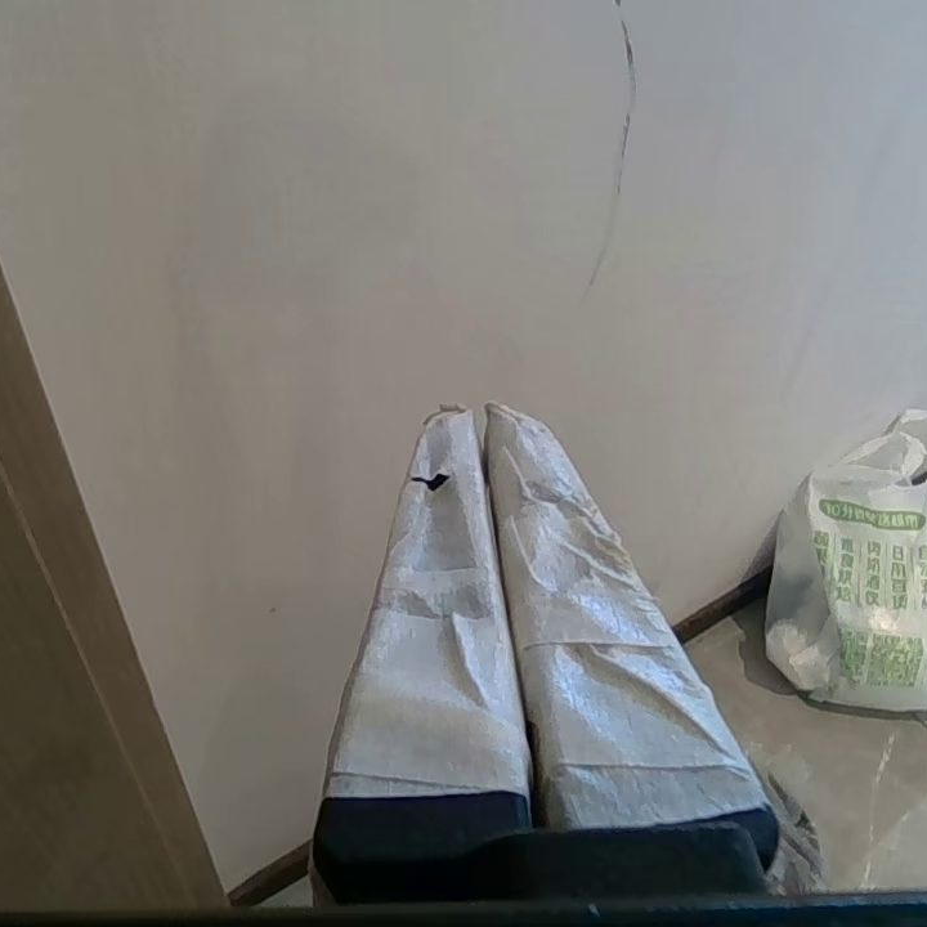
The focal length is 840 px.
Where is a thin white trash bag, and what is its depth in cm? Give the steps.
Location: (872, 600)
Endpoints: (876, 439), (876, 708)
Apparent size = 708 - 439 = 269 px
True size ~ 32.5 cm
Depth = focal length * true size / apparent size = 840 * 32.5 / 269 = 101.5 cm
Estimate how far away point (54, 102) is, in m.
0.32
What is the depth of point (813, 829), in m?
0.88
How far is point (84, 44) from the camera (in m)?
0.31
